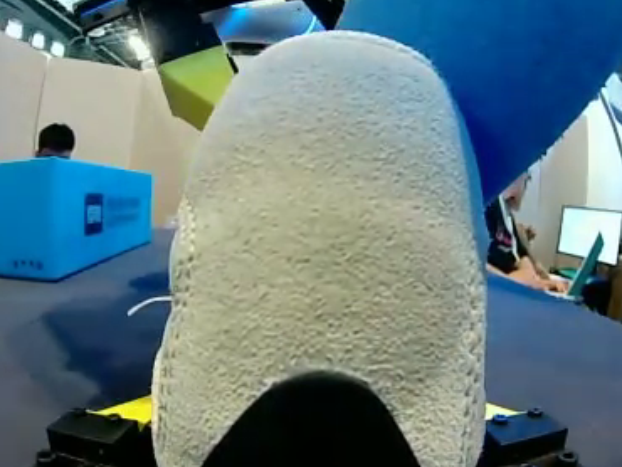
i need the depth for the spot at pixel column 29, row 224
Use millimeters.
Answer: 313 mm.
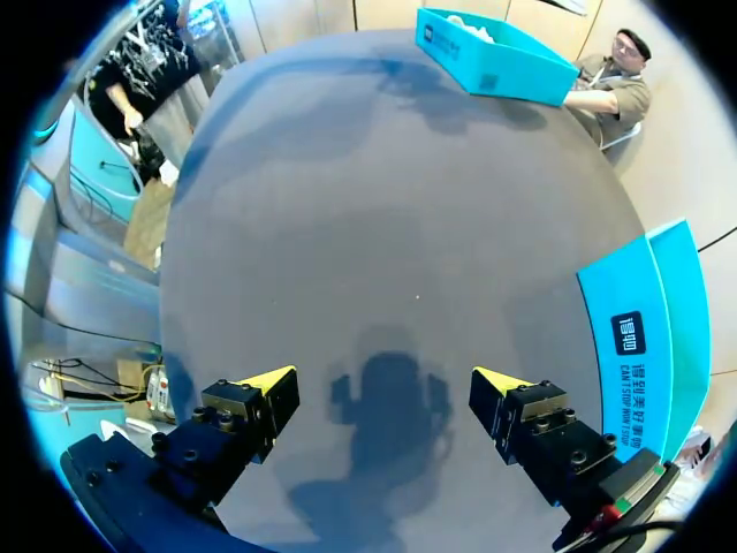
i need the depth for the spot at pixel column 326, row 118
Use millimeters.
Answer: 352 mm.
